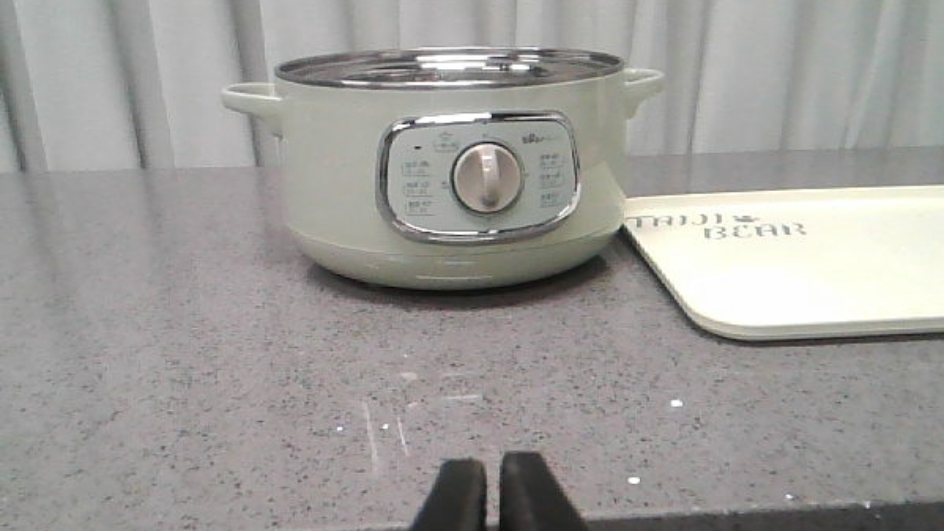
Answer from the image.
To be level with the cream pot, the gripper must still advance 13.2 in.
